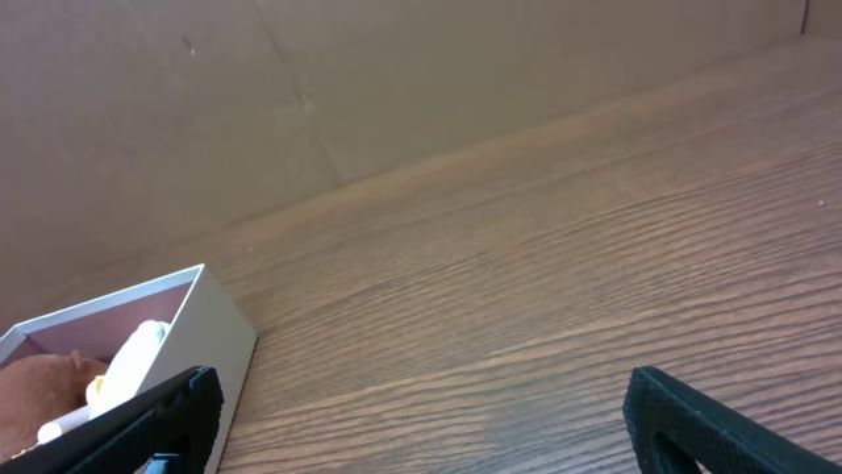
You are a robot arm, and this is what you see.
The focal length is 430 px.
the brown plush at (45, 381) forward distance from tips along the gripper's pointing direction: 17.8 cm
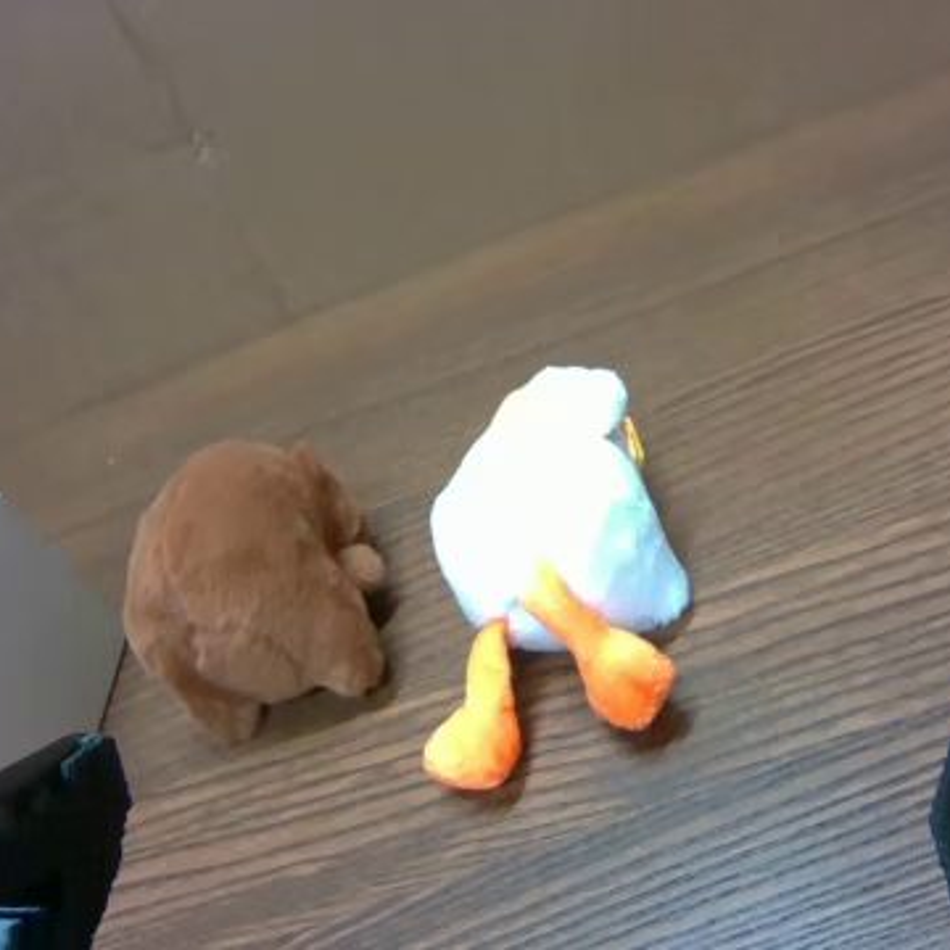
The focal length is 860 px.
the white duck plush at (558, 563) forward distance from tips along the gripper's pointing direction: 16.2 cm
